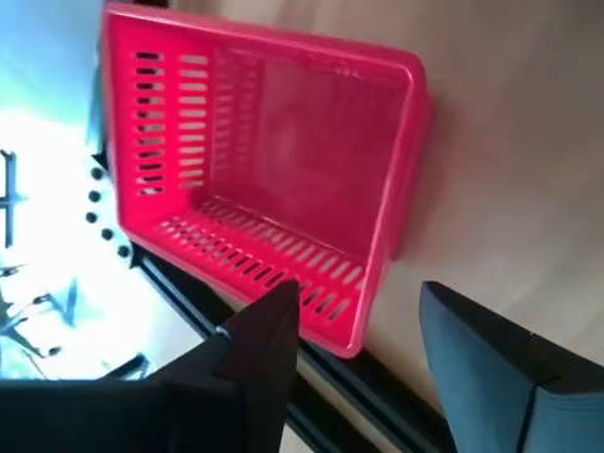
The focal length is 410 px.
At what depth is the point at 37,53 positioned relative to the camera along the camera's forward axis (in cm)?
190.5

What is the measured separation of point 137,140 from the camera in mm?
211

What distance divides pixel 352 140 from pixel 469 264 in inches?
3.02

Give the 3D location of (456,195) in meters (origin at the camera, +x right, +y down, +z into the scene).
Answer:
(0.065, -0.013, 0.167)

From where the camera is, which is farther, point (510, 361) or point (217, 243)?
point (217, 243)

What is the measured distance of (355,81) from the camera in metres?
0.180

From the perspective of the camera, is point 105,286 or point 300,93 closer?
point 300,93

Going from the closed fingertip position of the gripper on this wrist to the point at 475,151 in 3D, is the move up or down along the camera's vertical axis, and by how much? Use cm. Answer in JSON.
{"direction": "up", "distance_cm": 5.0}

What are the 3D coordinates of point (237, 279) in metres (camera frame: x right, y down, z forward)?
(-0.029, 0.024, 0.187)

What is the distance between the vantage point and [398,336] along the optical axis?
0.202 meters

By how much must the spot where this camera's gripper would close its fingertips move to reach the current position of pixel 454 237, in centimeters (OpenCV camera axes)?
(4.8, -1.5, 6.4)

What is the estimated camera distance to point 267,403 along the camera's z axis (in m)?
0.068

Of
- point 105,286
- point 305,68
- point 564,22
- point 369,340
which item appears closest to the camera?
point 564,22

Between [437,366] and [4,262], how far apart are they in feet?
11.249

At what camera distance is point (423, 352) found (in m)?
0.197

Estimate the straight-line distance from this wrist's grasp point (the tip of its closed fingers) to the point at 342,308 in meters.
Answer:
0.064

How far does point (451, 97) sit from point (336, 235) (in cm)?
8.5

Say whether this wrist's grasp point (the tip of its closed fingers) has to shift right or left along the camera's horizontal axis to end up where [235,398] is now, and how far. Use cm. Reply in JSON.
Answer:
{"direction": "left", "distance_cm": 2.6}

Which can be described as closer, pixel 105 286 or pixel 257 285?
pixel 257 285

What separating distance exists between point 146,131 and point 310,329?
0.131 m

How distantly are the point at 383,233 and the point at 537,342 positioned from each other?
69 mm

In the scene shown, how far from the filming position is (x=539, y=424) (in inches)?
2.15

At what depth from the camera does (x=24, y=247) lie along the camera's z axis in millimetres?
2616

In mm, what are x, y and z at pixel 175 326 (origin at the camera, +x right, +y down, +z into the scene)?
(-90, 71, 296)

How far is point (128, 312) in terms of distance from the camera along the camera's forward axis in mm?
332

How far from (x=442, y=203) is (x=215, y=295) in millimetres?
166

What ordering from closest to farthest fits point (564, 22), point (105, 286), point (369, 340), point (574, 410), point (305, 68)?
point (574, 410)
point (564, 22)
point (305, 68)
point (369, 340)
point (105, 286)
